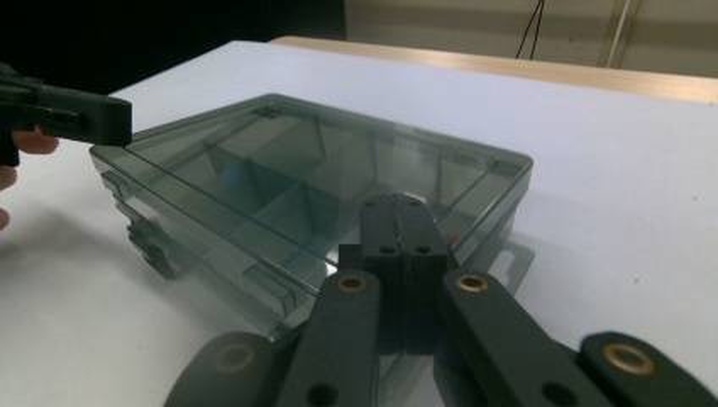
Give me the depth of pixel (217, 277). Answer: 16.5 centimeters
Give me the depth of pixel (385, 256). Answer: 7.7 centimeters
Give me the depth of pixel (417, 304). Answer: 7.9 centimeters
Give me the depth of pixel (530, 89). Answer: 33.0 centimeters
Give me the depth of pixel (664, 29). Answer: 111.5 centimeters
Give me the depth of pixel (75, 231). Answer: 25.9 centimeters
